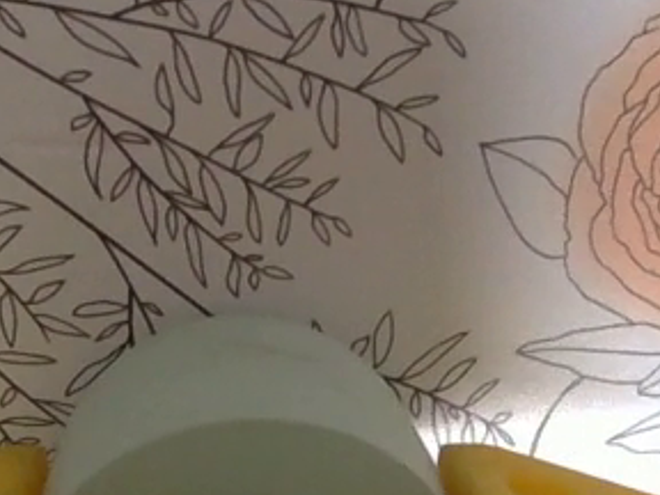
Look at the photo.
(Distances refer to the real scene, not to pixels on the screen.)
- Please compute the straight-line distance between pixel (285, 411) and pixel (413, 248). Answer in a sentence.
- The real-world distance between pixel (285, 411) and pixel (413, 248) is approximately 2.9 cm.
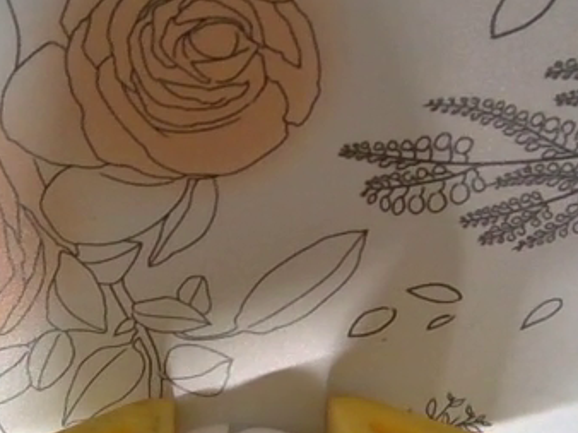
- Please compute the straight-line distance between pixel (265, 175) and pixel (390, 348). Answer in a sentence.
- The real-world distance between pixel (265, 175) and pixel (390, 348) is approximately 3.0 cm.
